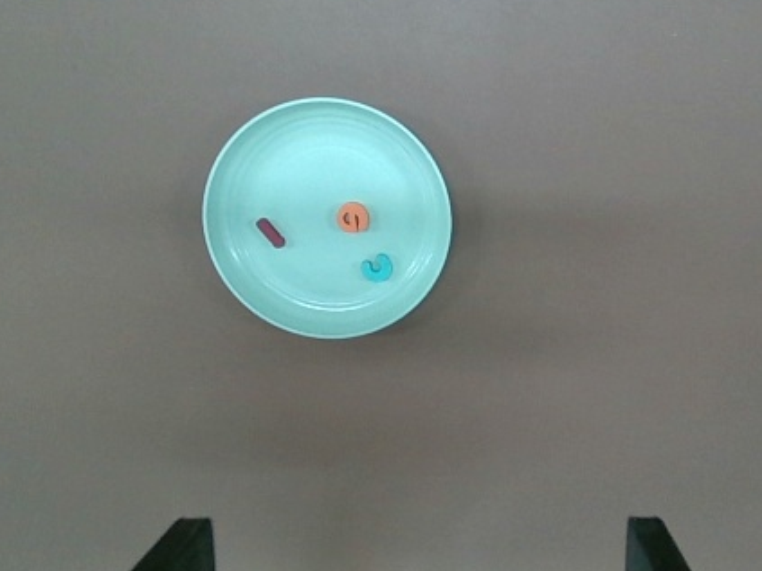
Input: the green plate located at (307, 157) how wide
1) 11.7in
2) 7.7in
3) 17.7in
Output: 2
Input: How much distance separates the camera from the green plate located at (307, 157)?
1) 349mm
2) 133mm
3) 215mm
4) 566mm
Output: 4
